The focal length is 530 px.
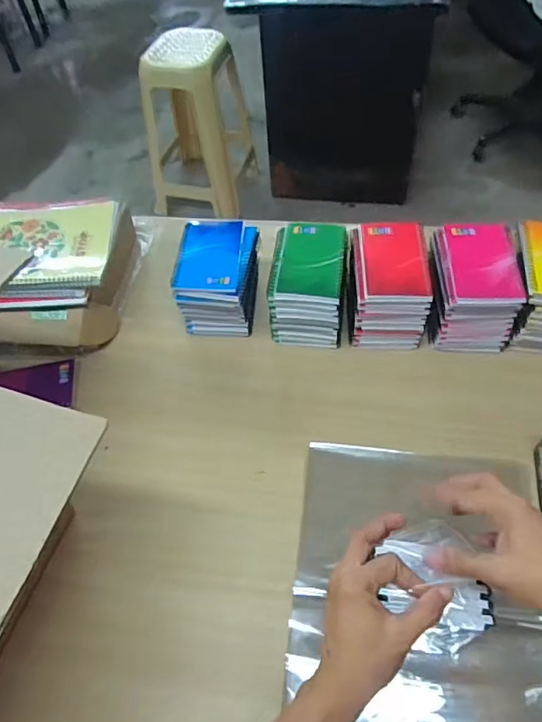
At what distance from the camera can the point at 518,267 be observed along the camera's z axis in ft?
2.196

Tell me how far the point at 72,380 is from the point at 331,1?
1816mm

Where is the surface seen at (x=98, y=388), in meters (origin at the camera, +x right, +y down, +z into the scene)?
(-0.240, 0.038, 0.731)

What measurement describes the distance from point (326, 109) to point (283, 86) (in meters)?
0.208

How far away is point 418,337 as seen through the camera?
2.403 ft

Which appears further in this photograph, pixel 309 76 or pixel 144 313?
pixel 309 76

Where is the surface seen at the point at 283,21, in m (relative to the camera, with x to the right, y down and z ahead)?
(0.049, -1.294, 2.003)

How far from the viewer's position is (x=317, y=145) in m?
2.398

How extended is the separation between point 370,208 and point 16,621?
2475 mm

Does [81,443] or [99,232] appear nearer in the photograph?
[81,443]

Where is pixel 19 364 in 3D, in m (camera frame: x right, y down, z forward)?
(-0.360, 0.005, 0.752)

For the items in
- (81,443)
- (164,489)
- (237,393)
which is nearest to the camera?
(81,443)

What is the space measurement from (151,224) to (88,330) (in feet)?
0.903

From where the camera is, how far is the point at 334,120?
230.2 cm

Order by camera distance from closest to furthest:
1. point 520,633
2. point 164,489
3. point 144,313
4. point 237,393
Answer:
1. point 520,633
2. point 164,489
3. point 237,393
4. point 144,313

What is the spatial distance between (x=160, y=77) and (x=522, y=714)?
2.275 metres

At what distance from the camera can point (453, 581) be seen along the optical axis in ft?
1.364

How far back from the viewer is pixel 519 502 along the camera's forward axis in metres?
0.388

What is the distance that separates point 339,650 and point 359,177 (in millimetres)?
2398

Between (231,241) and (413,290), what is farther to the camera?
(231,241)

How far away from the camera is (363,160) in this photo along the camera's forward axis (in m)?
2.426

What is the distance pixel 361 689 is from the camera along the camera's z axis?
0.373 metres

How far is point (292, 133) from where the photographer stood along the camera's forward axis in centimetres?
237.9
